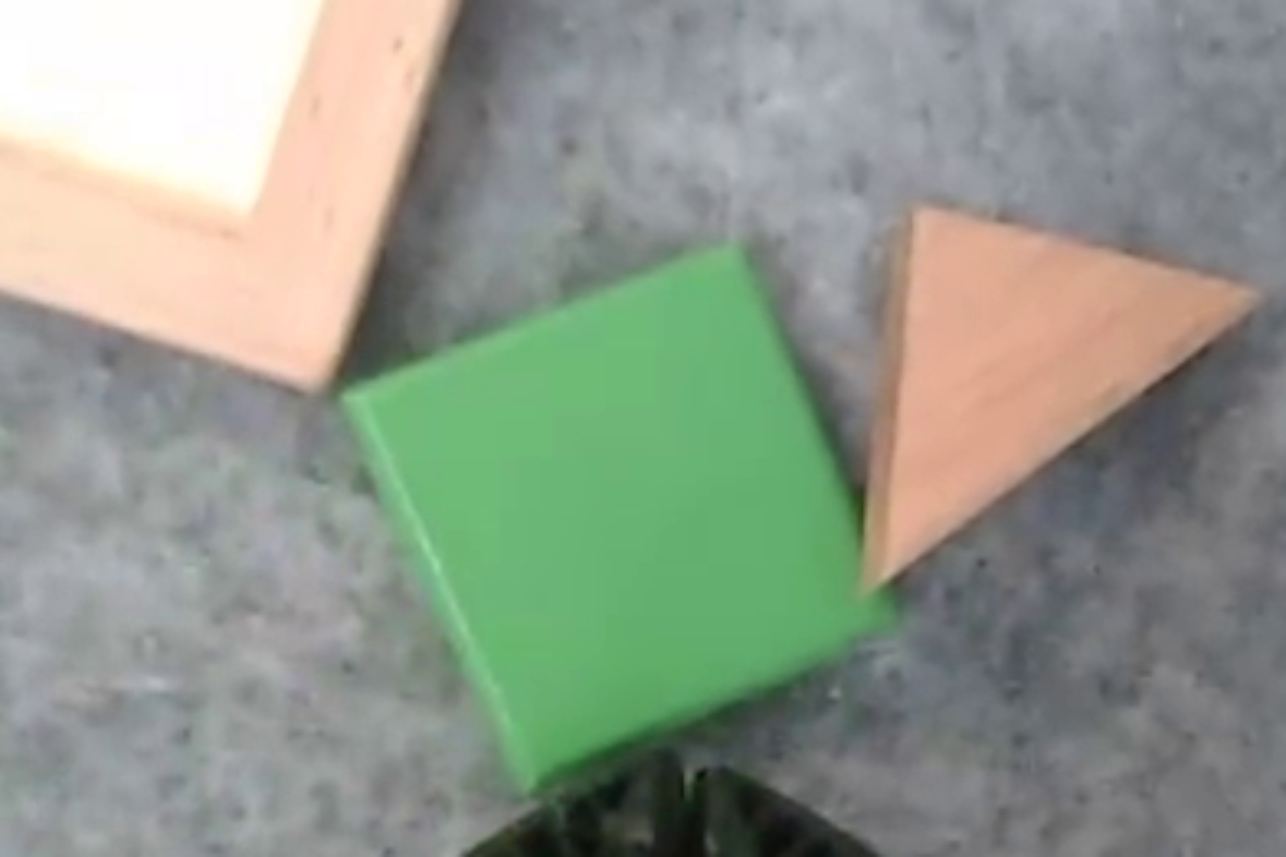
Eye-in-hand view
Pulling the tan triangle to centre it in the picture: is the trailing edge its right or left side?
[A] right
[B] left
A
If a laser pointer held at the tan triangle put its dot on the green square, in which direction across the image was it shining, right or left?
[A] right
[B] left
B
